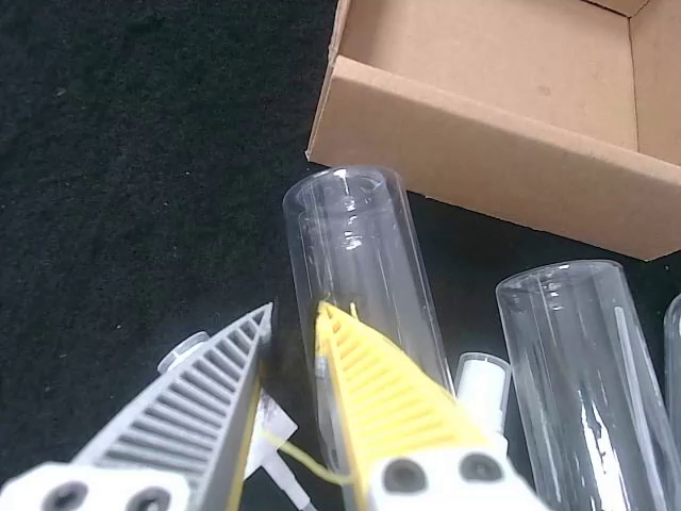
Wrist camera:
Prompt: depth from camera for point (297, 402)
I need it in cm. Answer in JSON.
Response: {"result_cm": 16.1}

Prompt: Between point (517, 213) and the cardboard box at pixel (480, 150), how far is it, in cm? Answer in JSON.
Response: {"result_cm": 4.3}

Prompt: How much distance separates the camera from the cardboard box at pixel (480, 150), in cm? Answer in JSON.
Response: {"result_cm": 15.8}

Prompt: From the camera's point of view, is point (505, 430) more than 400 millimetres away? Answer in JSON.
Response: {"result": false}

